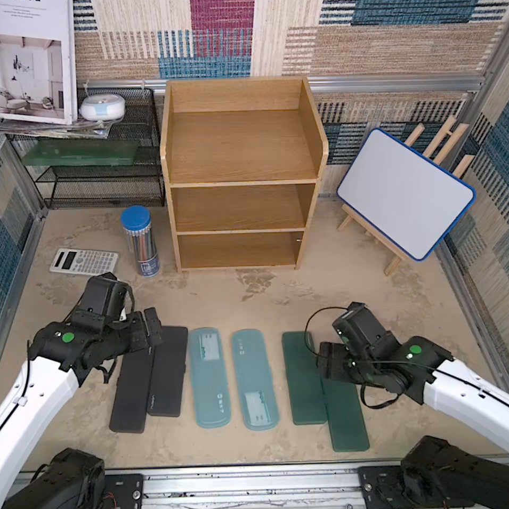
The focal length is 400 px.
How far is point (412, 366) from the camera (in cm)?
56.2
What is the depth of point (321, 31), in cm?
88.1
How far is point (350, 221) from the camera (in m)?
1.113
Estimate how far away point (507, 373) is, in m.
0.939
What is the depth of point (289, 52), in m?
0.921
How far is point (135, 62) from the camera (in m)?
0.925
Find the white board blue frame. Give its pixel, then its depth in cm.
(423, 203), 89.2 cm
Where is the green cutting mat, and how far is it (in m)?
(45, 151), 1.013 m
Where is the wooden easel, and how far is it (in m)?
(455, 135), 0.884 m
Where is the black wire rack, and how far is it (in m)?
(114, 170), 1.182 m
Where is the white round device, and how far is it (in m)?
(102, 107), 0.887 m
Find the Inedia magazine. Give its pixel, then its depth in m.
(28, 19), 0.775 m
